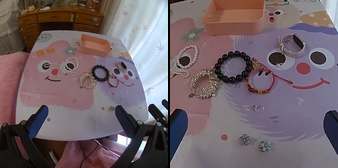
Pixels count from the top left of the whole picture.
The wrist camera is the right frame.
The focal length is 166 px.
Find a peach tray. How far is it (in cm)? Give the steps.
Pixel: (235, 16)
Opposite edges: (202, 17), (264, 16)
Span in pixels = sqrt((264 - 202)^2 + (17 - 16)^2) = 62 px
True span: about 19.3 cm
Depth = focal length * true span / span in pixels = 166 * 19.3 / 62 = 51.7 cm
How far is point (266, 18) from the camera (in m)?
0.501
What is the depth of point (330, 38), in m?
0.428
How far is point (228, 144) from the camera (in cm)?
28.9
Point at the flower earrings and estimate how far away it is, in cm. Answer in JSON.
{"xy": [264, 146], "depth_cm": 28.2}
